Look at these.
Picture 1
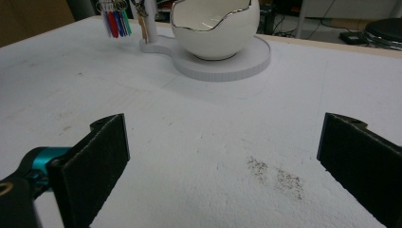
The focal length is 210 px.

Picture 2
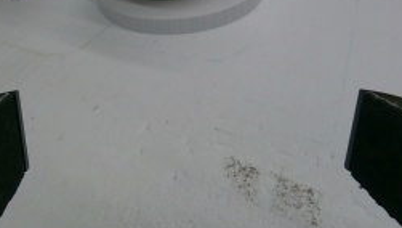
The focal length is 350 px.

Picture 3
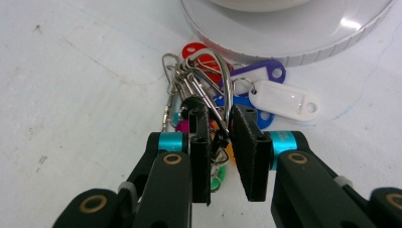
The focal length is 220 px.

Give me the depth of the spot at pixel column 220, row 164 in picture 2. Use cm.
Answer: 20.0 cm
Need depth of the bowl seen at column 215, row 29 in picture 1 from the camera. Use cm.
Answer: 26.4 cm
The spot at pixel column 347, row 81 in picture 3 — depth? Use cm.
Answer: 14.8 cm
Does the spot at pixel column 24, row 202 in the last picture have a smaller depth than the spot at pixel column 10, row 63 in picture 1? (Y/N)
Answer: Y
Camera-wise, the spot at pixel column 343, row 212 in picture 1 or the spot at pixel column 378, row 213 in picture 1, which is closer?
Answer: The spot at pixel column 378, row 213 in picture 1
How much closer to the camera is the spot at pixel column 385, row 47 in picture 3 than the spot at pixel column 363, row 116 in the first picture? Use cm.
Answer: 7.9 cm
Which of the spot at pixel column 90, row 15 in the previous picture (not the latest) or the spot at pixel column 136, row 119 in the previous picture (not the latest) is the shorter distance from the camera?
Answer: The spot at pixel column 136, row 119 in the previous picture (not the latest)
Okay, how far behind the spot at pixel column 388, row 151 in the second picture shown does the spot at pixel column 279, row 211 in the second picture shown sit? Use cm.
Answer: 9.3 cm
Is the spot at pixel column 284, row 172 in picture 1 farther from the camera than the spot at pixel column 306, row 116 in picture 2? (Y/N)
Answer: N
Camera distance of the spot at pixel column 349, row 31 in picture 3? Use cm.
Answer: 14.3 cm
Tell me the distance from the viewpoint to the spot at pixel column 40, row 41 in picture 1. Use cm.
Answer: 50.1 cm
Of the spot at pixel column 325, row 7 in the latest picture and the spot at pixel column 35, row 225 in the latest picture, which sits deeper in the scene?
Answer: The spot at pixel column 35, row 225 in the latest picture
